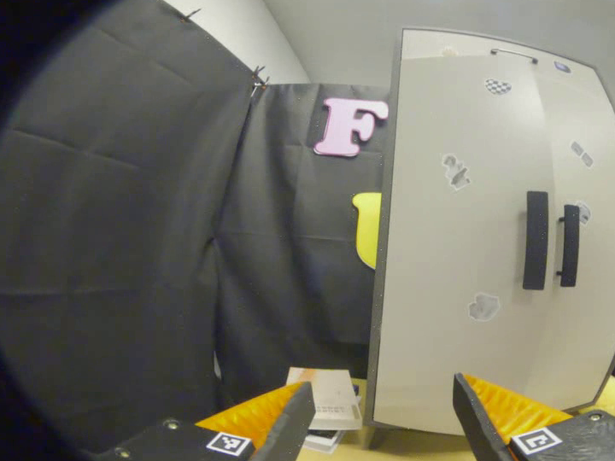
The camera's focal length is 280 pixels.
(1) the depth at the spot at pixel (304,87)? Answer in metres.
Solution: Depth: 1.182 m.
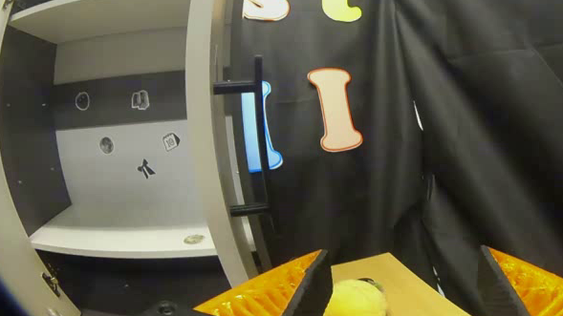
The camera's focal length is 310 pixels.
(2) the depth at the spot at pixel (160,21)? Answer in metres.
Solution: Depth: 0.512 m.
